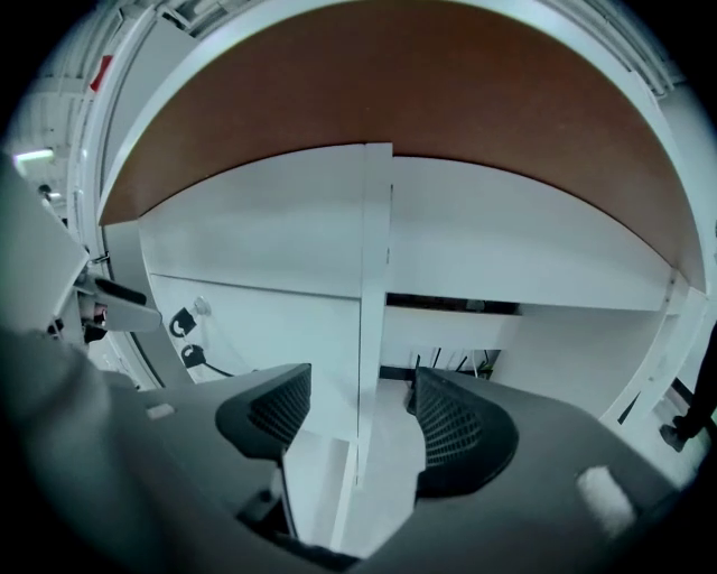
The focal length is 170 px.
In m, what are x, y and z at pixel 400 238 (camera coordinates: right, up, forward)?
(0.019, 0.022, 0.081)

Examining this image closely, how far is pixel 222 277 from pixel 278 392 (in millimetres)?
92

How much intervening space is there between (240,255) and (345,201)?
2.91 inches

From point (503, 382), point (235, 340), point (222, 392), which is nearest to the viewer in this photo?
point (222, 392)

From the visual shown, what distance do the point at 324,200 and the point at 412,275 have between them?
5.8 cm

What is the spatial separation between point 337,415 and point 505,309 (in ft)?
2.178

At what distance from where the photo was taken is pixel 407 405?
604 mm

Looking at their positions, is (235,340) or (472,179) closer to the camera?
(472,179)

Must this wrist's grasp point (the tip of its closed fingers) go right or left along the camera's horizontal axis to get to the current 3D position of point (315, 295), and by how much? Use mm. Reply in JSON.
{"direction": "left", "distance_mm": 18}

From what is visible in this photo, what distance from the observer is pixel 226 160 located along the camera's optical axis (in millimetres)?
61

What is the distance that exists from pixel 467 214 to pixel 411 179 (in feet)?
0.106

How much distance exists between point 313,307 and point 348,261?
0.036 m

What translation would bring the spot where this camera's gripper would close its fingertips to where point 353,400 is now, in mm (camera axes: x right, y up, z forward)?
(1, -42, 14)

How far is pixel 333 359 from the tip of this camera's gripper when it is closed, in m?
0.012

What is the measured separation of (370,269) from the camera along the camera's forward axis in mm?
81

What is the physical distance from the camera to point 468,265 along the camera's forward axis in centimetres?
8.1

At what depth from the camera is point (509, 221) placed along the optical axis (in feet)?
0.224

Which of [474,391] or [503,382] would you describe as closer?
[474,391]

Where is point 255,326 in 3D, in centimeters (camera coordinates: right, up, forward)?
(-7.8, -3.2, 11.2)

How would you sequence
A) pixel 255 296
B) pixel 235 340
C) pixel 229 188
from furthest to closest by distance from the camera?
pixel 235 340, pixel 255 296, pixel 229 188

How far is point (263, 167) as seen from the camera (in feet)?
0.227

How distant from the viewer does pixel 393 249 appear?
8.3 centimetres

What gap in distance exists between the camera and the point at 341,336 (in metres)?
0.099

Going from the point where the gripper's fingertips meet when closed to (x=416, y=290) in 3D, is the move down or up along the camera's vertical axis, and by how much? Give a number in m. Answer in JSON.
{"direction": "up", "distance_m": 0.049}

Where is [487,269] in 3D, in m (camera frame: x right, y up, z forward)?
(0.069, 0.008, 0.080)

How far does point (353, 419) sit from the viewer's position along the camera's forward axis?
13.3 cm
